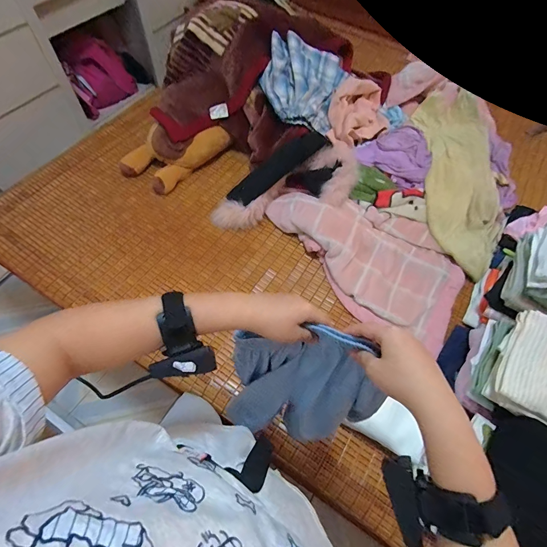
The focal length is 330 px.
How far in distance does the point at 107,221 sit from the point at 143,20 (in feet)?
5.58

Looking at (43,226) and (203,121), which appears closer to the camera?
(43,226)

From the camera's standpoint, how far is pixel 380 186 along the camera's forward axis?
3.630ft

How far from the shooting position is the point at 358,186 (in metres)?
1.10

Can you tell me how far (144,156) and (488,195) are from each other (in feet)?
4.00

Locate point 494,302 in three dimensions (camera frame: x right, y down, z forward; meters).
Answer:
(0.611, 0.079, 0.905)

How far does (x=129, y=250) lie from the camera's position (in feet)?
3.33

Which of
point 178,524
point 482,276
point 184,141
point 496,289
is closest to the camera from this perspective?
point 178,524

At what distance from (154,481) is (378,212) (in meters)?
1.00

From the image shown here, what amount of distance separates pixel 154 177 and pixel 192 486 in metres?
1.09

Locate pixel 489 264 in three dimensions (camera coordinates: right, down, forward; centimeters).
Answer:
(68.6, -2.8, 103.9)

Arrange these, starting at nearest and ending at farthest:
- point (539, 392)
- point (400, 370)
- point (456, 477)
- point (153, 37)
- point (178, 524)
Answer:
point (178, 524), point (456, 477), point (400, 370), point (539, 392), point (153, 37)

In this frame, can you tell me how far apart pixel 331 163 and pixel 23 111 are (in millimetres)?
1593

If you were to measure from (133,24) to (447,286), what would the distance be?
7.740 feet

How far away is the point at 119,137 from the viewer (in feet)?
4.25

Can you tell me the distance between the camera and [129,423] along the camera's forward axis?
351mm

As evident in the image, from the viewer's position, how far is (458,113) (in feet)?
4.36

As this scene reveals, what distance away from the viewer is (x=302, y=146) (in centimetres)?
106.3

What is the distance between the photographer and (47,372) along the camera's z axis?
306 mm

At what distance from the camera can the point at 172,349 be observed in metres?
0.36

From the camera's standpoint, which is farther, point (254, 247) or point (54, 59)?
point (54, 59)

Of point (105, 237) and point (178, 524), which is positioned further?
point (105, 237)

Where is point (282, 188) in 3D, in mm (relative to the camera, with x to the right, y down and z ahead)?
(31, -281, 1082)
